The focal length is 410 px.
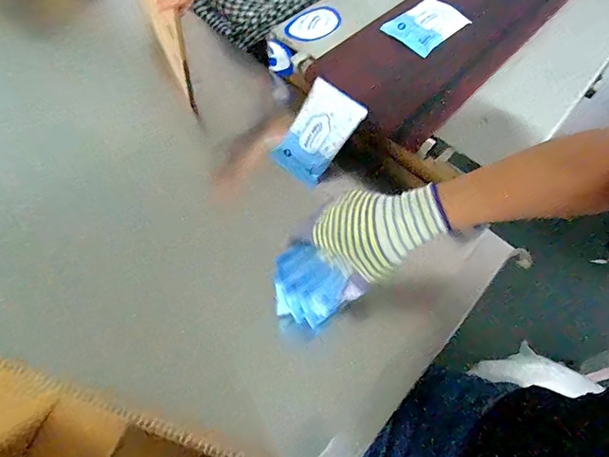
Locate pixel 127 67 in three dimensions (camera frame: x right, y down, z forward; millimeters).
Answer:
(-531, -498, 1251)

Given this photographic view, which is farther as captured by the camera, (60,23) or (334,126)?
(60,23)

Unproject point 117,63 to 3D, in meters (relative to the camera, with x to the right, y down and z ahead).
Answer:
(-0.556, -0.505, 1.243)

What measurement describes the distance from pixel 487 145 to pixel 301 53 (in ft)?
1.06

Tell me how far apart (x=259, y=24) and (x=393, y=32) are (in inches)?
14.09

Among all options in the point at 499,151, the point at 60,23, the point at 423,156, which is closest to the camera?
the point at 423,156

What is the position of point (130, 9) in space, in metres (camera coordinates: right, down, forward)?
(-0.507, -0.651, 1.201)

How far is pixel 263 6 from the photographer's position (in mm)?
858

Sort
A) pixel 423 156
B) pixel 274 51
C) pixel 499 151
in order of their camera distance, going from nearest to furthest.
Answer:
1. pixel 423 156
2. pixel 499 151
3. pixel 274 51

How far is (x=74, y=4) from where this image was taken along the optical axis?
3.688 ft

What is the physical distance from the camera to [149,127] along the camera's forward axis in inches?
49.61

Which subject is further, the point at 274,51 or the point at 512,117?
the point at 274,51

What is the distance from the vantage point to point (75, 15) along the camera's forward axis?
114.1 centimetres

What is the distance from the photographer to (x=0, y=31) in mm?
1092

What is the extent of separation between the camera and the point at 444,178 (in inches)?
22.43

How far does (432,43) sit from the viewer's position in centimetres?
61.7

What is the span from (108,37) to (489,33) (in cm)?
104.5

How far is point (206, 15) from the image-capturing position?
2.916 feet

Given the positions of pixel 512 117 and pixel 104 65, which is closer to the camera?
pixel 512 117

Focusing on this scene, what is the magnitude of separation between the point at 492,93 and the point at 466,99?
60 mm

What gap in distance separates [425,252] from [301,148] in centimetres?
23.8

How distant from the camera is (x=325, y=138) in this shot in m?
0.57

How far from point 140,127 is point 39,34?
0.34 meters
